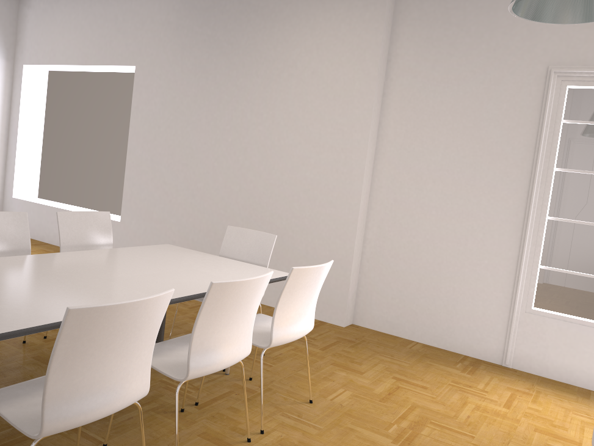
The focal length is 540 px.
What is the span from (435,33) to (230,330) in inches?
140

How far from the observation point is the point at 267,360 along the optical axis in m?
4.09

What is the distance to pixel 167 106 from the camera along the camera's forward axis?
6333mm

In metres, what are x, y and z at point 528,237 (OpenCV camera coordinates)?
(1.92, 0.12, 4.49)

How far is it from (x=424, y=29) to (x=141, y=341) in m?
4.01

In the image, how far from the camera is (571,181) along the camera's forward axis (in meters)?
4.38

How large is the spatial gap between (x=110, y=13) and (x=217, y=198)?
9.63ft

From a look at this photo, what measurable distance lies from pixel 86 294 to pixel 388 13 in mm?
3763

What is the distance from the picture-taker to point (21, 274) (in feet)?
9.37

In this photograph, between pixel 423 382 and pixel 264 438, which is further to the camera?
pixel 423 382

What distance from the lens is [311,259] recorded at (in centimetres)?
538

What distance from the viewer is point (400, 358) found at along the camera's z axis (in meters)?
4.49

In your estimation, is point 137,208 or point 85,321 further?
point 137,208

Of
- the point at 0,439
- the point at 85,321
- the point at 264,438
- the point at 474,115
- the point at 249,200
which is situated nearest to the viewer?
the point at 85,321

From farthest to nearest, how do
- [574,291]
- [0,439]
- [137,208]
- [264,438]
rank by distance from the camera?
[137,208], [574,291], [264,438], [0,439]

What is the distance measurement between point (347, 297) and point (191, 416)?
7.89 ft

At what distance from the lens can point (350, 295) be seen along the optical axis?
5.21 metres

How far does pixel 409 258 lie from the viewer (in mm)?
5046

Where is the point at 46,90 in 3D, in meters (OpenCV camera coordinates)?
(-3.79, -2.00, 8.13)

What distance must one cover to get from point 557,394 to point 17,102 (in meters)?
7.74

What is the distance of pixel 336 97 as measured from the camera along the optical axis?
5.19m

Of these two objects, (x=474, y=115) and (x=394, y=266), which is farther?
(x=394, y=266)

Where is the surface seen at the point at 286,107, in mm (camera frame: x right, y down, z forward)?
(-112, -1173, 5492)
